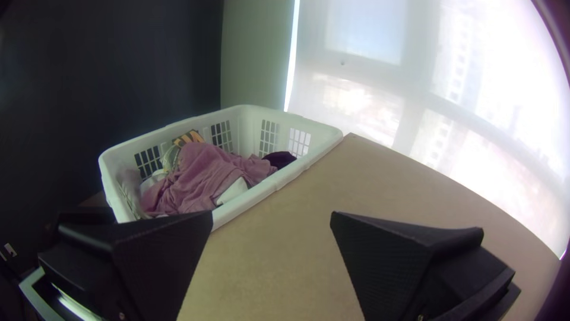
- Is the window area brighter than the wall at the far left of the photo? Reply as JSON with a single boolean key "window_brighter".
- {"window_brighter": true}
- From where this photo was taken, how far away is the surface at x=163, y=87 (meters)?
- 0.986 metres
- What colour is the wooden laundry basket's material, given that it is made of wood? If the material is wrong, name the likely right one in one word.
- Plastic
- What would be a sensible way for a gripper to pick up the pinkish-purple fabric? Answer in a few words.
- Pinch a raised fold and lift
